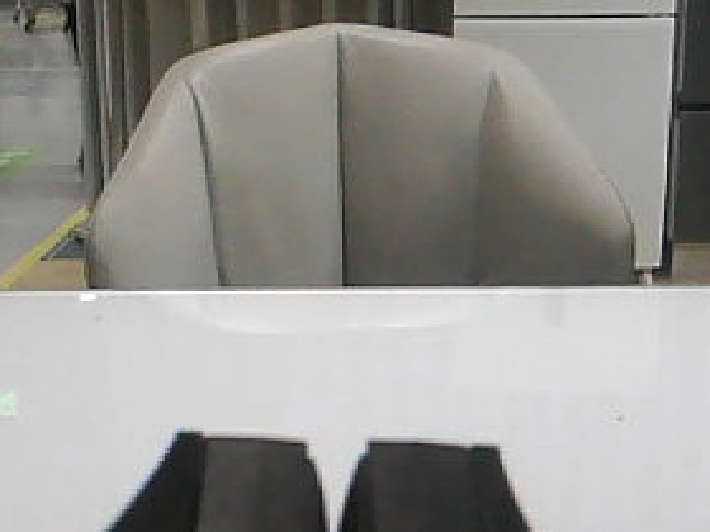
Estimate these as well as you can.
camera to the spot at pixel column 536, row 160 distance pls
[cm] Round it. 115
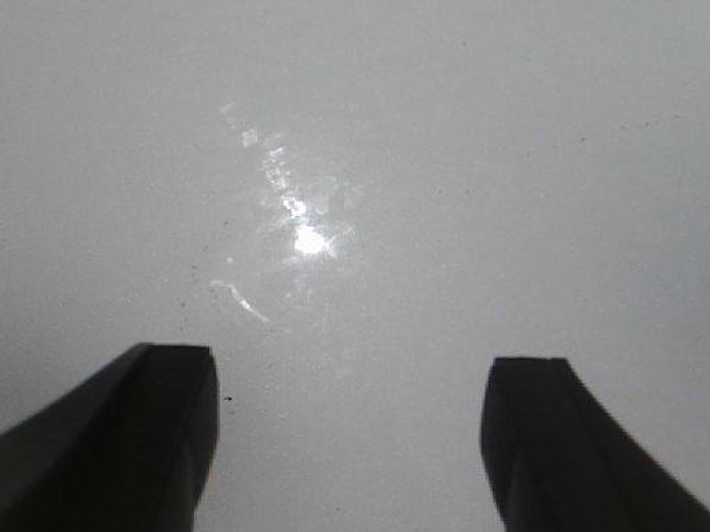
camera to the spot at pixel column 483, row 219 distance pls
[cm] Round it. 35
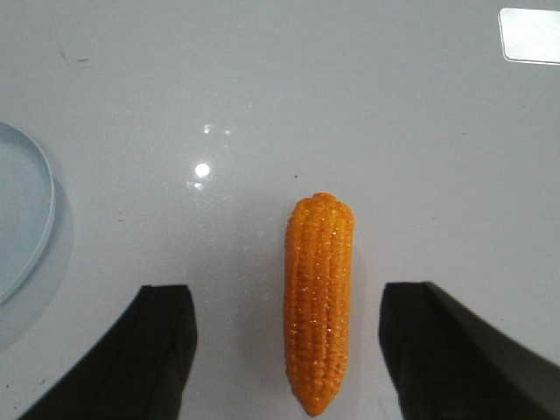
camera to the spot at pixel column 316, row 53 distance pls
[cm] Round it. 41
